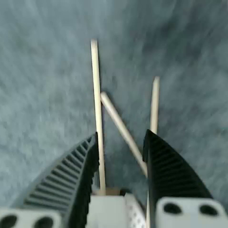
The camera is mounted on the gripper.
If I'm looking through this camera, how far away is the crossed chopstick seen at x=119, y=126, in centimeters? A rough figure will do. 21
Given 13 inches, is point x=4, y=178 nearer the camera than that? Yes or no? Yes.
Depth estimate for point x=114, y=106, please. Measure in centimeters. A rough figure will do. 21
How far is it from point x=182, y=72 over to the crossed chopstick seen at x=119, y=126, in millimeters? 79
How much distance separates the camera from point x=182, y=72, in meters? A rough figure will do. 0.20
